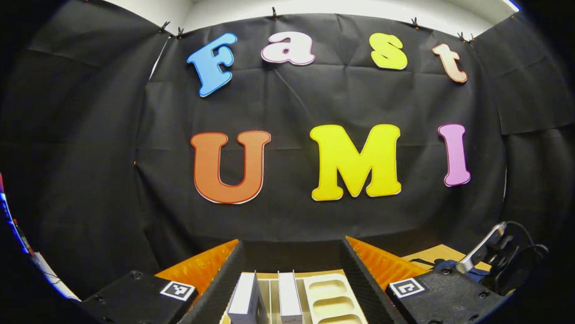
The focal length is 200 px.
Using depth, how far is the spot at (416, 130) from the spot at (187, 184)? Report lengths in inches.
33.3 in.
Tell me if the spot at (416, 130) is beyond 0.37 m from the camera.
Yes.
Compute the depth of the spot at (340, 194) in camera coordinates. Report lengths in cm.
61.0 cm.
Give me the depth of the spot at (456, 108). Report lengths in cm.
57.7 cm.
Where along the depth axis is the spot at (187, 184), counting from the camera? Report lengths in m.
0.613 m.
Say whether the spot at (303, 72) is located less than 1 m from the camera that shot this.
Yes.
